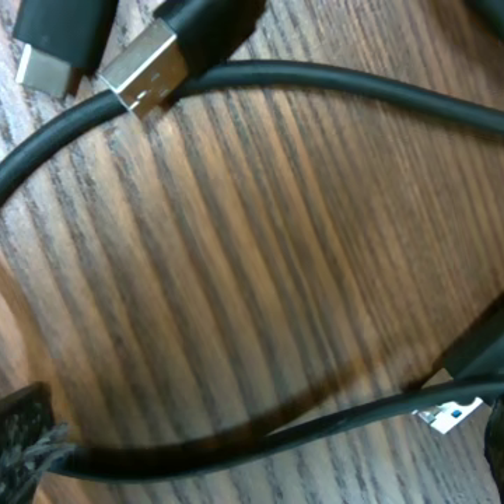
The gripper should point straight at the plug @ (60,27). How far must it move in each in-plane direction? left: 4.0 cm; up: 7.3 cm
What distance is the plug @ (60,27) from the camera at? around 8.5 cm
